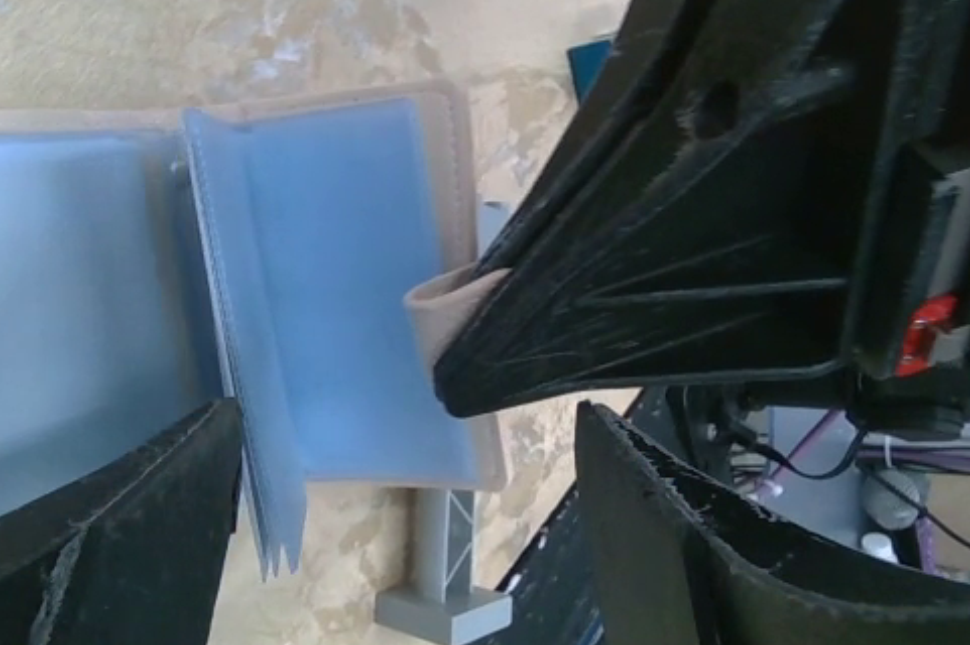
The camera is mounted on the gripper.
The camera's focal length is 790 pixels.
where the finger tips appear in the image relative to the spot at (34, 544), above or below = above
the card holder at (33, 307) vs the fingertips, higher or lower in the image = higher
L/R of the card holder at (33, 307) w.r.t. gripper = left
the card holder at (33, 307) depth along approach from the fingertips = 0.029 metres
